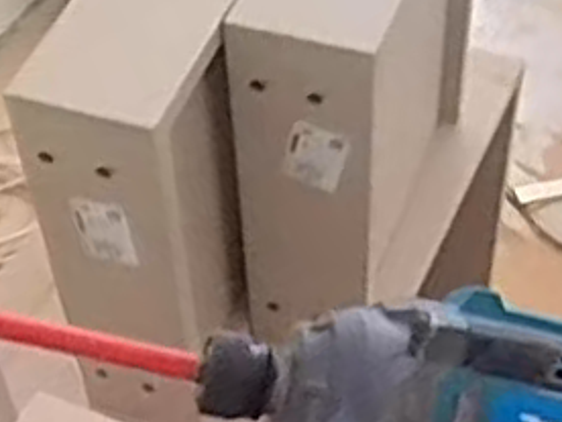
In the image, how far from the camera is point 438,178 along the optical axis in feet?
3.959

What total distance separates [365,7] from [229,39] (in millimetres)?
91

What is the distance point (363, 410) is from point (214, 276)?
0.678 metres

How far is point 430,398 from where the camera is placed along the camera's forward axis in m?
0.275

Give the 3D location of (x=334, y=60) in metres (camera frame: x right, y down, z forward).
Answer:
(0.034, -0.094, 0.786)

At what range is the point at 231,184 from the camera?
0.938 meters

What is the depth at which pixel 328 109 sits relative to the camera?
0.822m

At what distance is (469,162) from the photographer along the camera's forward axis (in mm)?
1239

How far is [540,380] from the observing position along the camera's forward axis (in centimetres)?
28.2

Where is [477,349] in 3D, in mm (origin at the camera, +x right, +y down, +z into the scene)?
(44, 31, 281)

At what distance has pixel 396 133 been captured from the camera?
1.141 m

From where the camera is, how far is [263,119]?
34.11 inches

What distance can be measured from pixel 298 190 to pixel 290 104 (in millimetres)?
88

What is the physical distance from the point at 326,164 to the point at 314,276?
133 millimetres

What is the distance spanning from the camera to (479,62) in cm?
126.5

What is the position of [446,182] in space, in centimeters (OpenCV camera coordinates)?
(16.1, -2.8, 121.6)
